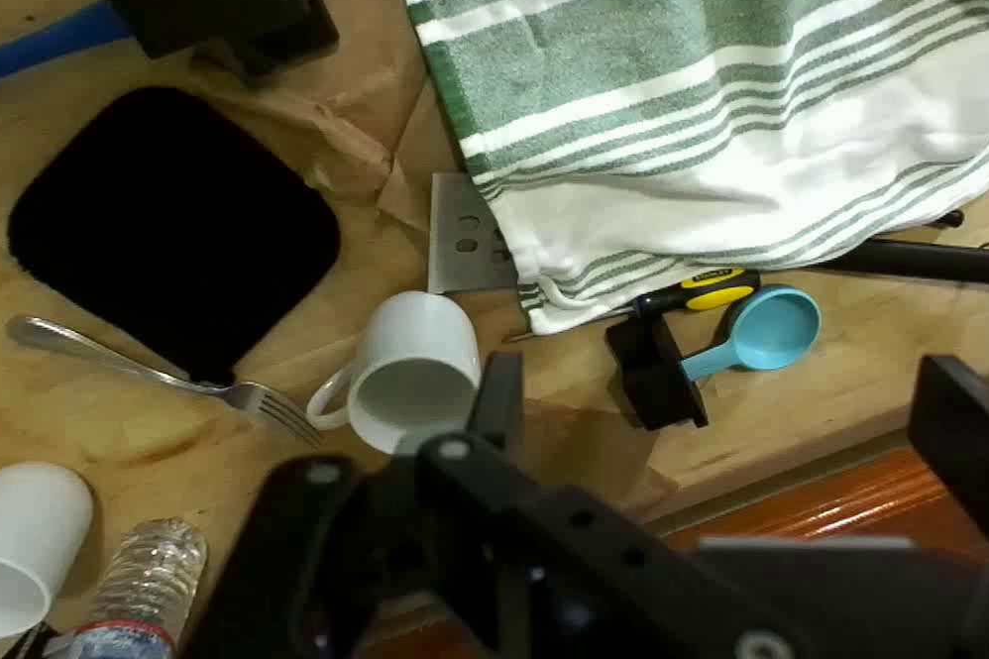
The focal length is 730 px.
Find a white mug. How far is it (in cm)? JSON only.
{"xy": [398, 399], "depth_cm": 47.8}
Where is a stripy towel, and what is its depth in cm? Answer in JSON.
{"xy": [733, 105], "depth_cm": 47.6}
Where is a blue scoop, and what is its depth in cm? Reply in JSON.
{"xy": [773, 330], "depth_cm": 57.0}
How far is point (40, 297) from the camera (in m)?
0.476
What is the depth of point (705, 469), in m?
0.660
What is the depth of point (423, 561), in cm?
11.6
